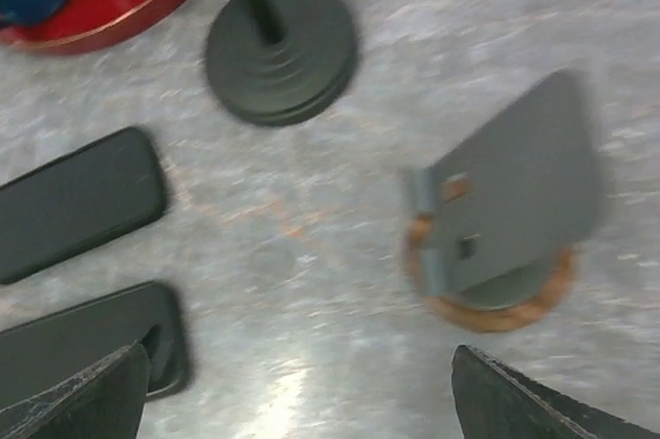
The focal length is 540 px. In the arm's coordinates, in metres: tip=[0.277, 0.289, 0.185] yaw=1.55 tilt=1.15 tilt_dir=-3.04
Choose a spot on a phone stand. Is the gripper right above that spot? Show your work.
Phone stand: pixel (503, 209)
Going straight down, the gripper lands at: (380, 399)
Gap right in the picture: about 0.067 m
Gap up in the picture: about 0.068 m
Picture right, in the arm's axes = (cos(yaw), sin(yaw)) = (cos(1.55), sin(1.55)) = (0.021, 1.000)
Picture up, in the arm's axes = (-sin(yaw), cos(yaw)) = (-1.000, 0.021)
Move = gap right * picture right + gap up * picture up = 0.067 * (0.021, 1.000) + 0.068 * (-1.000, 0.021) = (-0.067, 0.068) m
New position = tip + move = (0.277, 0.289) + (-0.067, 0.068) = (0.210, 0.357) m
Distance to move = sqrt((-0.067)^2 + 0.068^2) = 0.095 m
Lined up (within 0.02 m)? 0.095 >= 0.02, so no
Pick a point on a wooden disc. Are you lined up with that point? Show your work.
Wooden disc: pixel (456, 312)
Going straight down, the gripper lands at: (380, 399)
Gap right in the picture: about 0.046 m
Gap up in the picture: about 0.046 m
Picture right, in the arm's axes = (cos(yaw), sin(yaw)) = (cos(1.55), sin(1.55)) = (0.021, 1.000)
Picture up, in the arm's axes = (-sin(yaw), cos(yaw)) = (-1.000, 0.021)
Move = gap right * picture right + gap up * picture up = 0.046 * (0.021, 1.000) + 0.046 * (-1.000, 0.021) = (-0.045, 0.047) m
New position = tip + move = (0.277, 0.289) + (-0.045, 0.047) = (0.232, 0.336) m
Distance to move = sqrt((-0.045)^2 + 0.047^2) = 0.065 m
Lined up (within 0.02 m)? 0.065 >= 0.02, so no
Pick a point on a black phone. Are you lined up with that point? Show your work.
Black phone: pixel (97, 193)
Going straight down, the gripper lands at: (380, 399)
Gap right in the picture: about -0.188 m
Gap up in the picture: about 0.143 m
Picture right, in the arm's axes = (cos(yaw), sin(yaw)) = (cos(1.55), sin(1.55)) = (0.021, 1.000)
Picture up, in the arm's axes = (-sin(yaw), cos(yaw)) = (-1.000, 0.021)
Move = gap right * picture right + gap up * picture up = -0.188 * (0.021, 1.000) + 0.143 * (-1.000, 0.021) = (-0.147, -0.185) m
New position = tip + move = (0.277, 0.289) + (-0.147, -0.185) = (0.130, 0.104) m
Distance to move = sqrt((-0.147)^2 + (-0.185)^2) = 0.236 m
Lined up (within 0.02 m)? 0.236 >= 0.02, so no
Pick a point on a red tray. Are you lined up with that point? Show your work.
Red tray: pixel (107, 11)
Going straight down, the gripper lands at: (380, 399)
Gap right in the picture: about -0.197 m
Gap up in the picture: about 0.301 m
Picture right, in the arm's axes = (cos(yaw), sin(yaw)) = (cos(1.55), sin(1.55)) = (0.021, 1.000)
Picture up, in the arm's axes = (-sin(yaw), cos(yaw)) = (-1.000, 0.021)
Move = gap right * picture right + gap up * picture up = -0.197 * (0.021, 1.000) + 0.301 * (-1.000, 0.021) = (-0.305, -0.191) m
New position = tip + move = (0.277, 0.289) + (-0.305, -0.191) = (-0.028, 0.098) m
Distance to move = sqrt((-0.305)^2 + (-0.191)^2) = 0.360 m
Lined up (within 0.02 m)? 0.360 >= 0.02, so no
